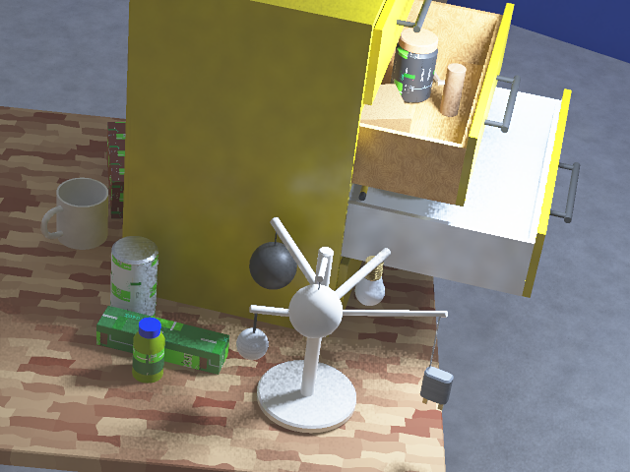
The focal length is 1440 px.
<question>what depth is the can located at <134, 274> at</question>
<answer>2.03 m</answer>
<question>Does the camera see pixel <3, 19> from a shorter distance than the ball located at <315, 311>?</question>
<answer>No</answer>
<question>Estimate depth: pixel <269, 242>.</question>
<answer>1.99 m</answer>
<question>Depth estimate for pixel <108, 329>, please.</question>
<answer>2.03 m</answer>
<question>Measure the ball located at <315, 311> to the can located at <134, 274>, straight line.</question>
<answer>0.38 m</answer>
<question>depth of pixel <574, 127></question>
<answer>4.50 m</answer>
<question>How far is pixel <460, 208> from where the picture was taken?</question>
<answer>2.17 m</answer>
